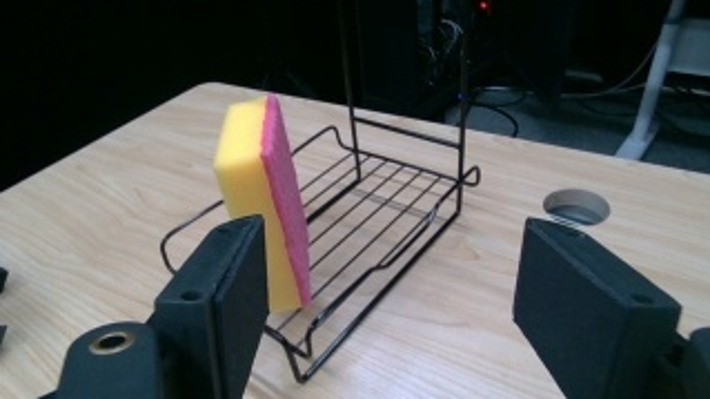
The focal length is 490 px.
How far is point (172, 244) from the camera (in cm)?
42.5
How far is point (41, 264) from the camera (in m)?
0.430
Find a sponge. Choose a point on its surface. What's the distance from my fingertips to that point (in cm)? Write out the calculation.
Where the fingertips would meet: at (391, 264), depth ≈ 11.2 cm
Sponge: at (257, 179), depth ≈ 23.2 cm
Ahead = object depth - fingertip depth = 23.2 - 11.2 = 12.0 cm
Right of the fingertips ≈ -5.5 cm
Down from the fingertips ≈ -3.4 cm
Distance = √(ahead² + right² + down²) = √(12.0² + (-5.5)² + (-3.4)²) = 13.6 cm
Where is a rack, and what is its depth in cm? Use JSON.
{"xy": [381, 201], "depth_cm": 43.1}
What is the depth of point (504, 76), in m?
2.000
